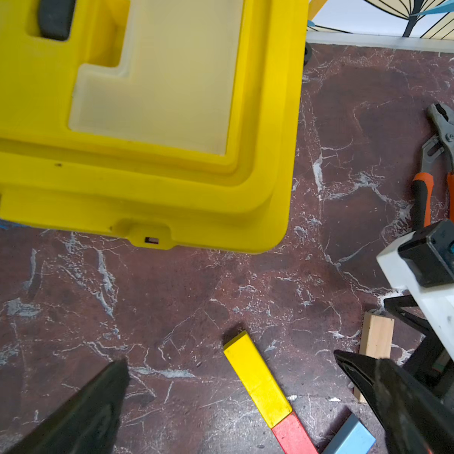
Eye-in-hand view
the yellow bar at x=241, y=353 along-axis offset from the jaw tips (cm) ... 12.0
EE-frame delta to the small painted red block (cm) ... right by 4.1, down by 21.2, forward by 8.4
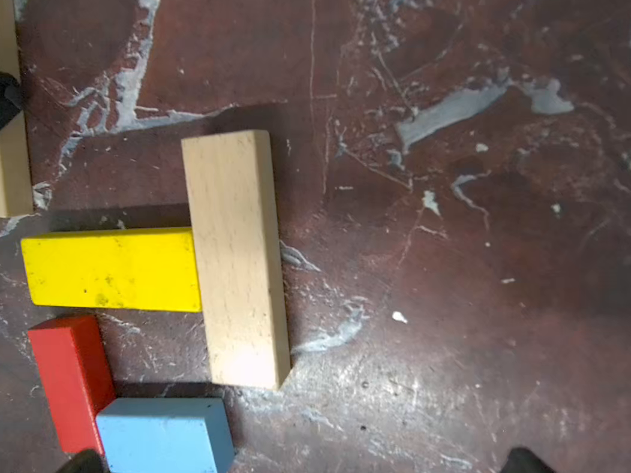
the red block at x=64, y=340 along-axis offset from the jaw tips (cm) ... 8.2
EE-frame delta to the yellow bar at x=116, y=268 (cm) ... left by 7.8, up by 0.3, forward by 8.1
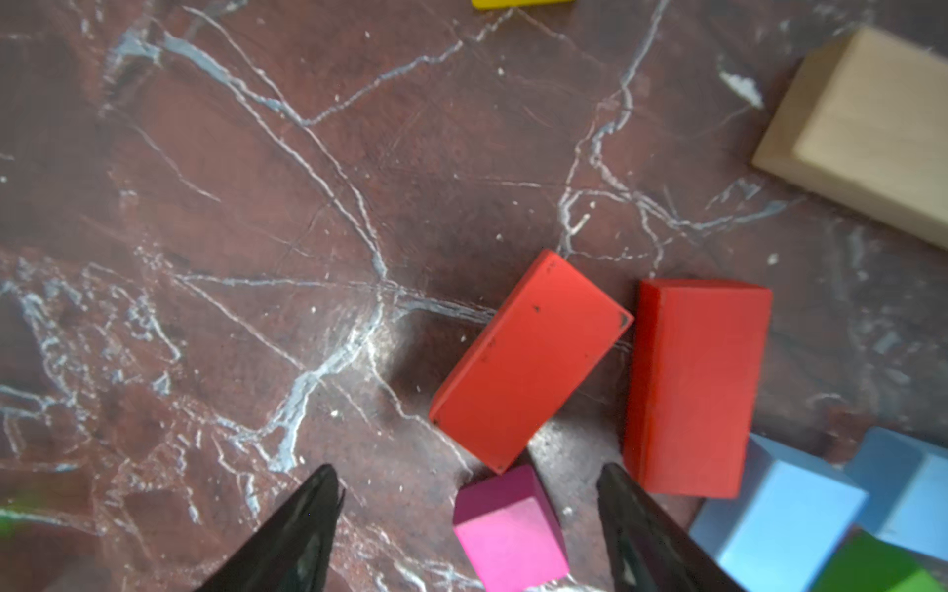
the small painted red block at x=558, y=323 along-axis offset from the jaw tips (cm) ... 1.5
EE-frame delta to the magenta cube (cm) ... right by 1.3, down by 2.6, forward by 0.2
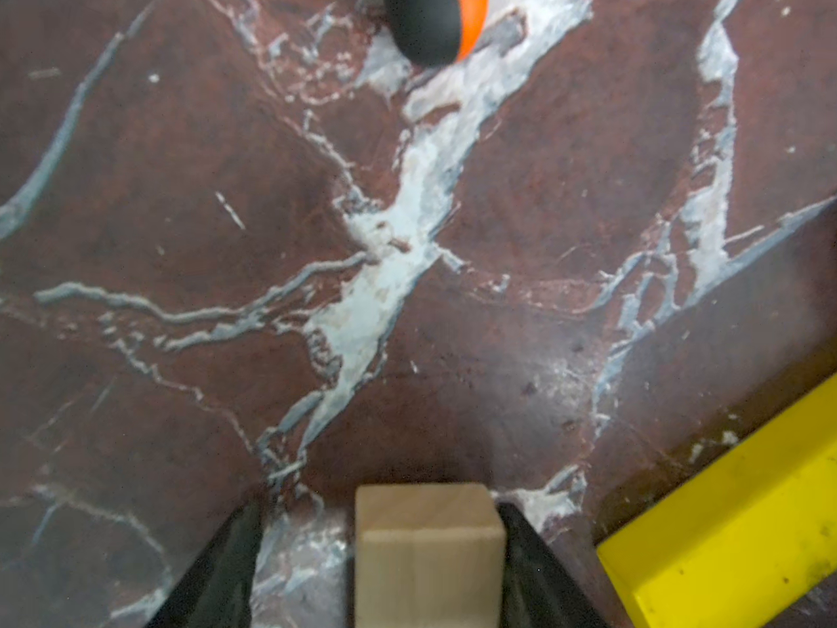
EE-frame delta to the joined yellow bar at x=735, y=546 (cm) ... right by 8.3, down by 1.0, forward by 0.1
